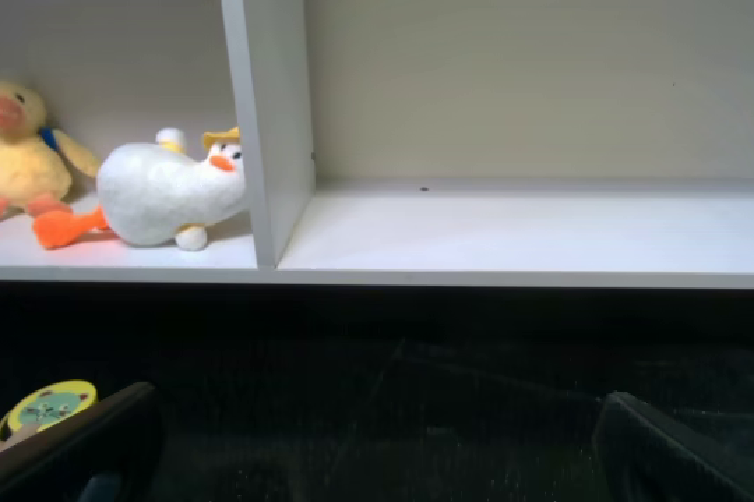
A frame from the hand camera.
For a viewer looking at a mirror reflection of this photo, which item sits on the right-hand side, the white plush duck at <166, 194> or the yellow plush duck at <27, 179>?
the yellow plush duck
If I widen the canvas only on the side opposite where the white plush duck at <166, 194> lies relative to the gripper, do I extend the right or left edge?
right
